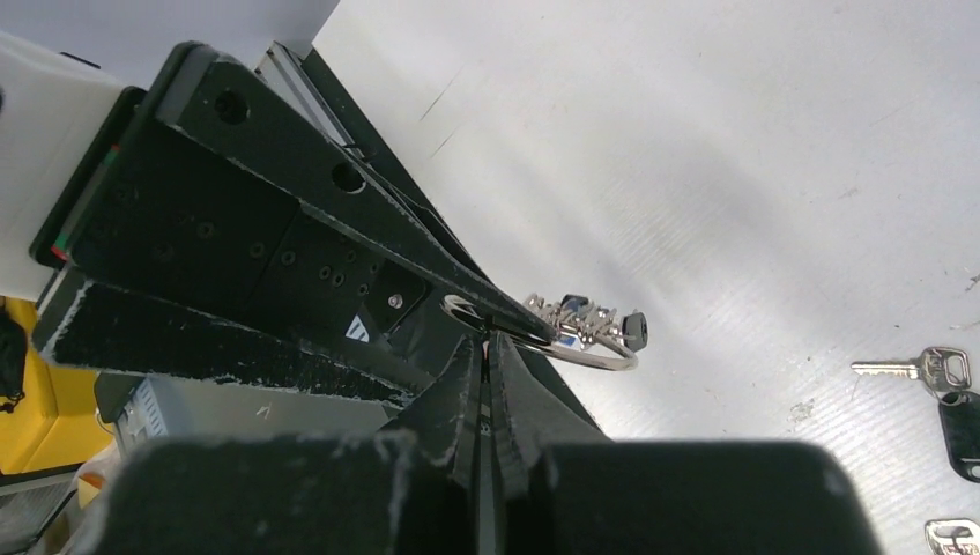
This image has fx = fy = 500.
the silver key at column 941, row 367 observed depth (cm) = 28
